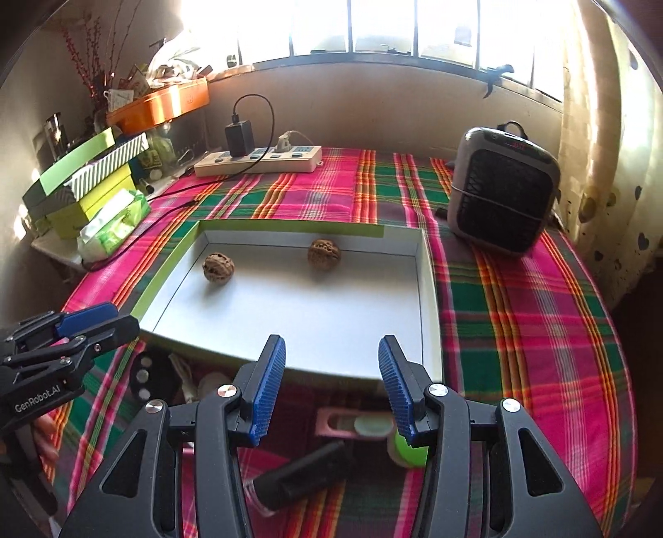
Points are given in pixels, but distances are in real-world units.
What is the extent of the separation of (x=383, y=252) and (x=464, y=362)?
0.429 ft

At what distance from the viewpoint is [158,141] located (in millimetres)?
428

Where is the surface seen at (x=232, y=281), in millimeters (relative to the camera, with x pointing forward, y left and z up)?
(236, 94, -4)

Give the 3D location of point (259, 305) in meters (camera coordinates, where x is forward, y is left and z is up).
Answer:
(0.216, 0.061, -0.024)

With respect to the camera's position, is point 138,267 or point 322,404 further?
point 138,267

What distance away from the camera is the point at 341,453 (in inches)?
4.67

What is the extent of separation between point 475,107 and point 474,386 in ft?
1.798

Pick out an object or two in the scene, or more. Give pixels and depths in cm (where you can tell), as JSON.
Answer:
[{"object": "grey heater", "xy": [503, 198], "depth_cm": 20.3}, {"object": "green cap", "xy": [408, 451]}, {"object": "black cylinder", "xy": [302, 471], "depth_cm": 10.9}]

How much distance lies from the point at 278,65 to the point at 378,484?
711 mm

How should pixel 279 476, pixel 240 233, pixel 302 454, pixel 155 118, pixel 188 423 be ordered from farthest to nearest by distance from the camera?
1. pixel 155 118
2. pixel 240 233
3. pixel 302 454
4. pixel 279 476
5. pixel 188 423

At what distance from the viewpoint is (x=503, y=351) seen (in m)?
0.171

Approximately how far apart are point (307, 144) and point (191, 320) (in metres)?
0.502

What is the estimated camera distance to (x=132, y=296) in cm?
23.0

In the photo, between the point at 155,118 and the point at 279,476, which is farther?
the point at 155,118

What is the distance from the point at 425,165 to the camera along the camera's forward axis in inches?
16.90

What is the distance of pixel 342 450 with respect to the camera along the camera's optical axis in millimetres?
120

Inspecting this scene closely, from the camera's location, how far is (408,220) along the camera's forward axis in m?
0.295

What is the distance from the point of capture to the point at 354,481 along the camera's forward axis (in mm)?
120
